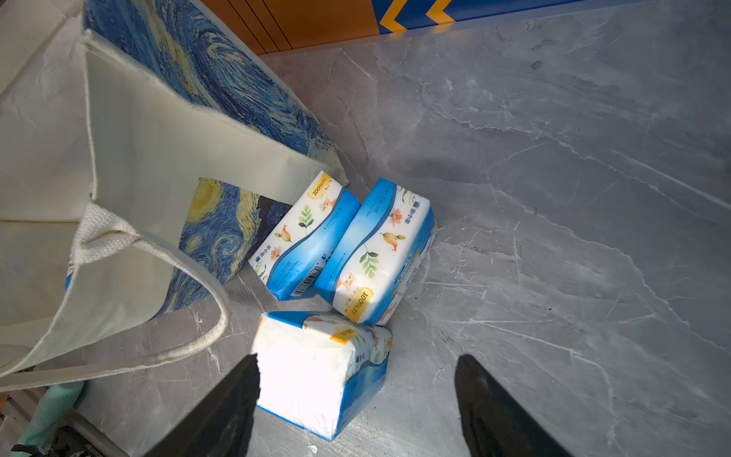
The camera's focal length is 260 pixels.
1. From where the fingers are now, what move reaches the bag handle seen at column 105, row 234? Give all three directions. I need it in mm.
155 to the left, 13 up, 72 forward
